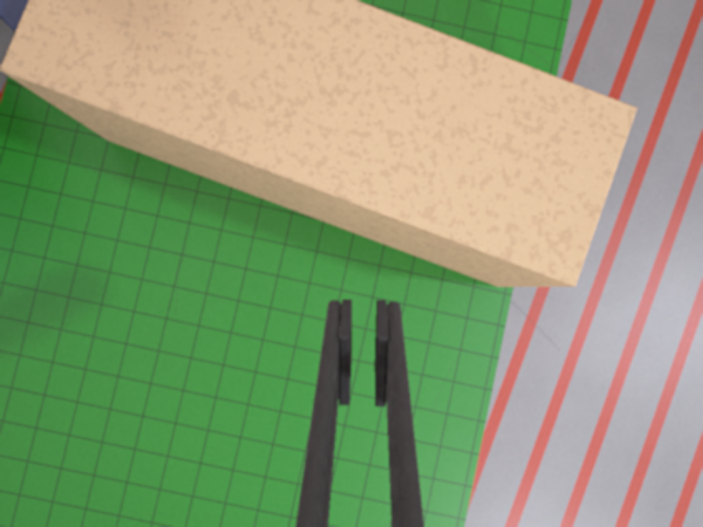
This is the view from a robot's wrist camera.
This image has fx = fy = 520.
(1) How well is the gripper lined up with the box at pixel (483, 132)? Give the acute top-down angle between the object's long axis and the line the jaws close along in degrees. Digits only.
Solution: 19
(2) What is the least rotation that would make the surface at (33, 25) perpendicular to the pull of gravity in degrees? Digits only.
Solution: 0
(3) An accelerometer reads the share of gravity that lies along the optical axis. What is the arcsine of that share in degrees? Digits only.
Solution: 87
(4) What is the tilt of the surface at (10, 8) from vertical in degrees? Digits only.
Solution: 90
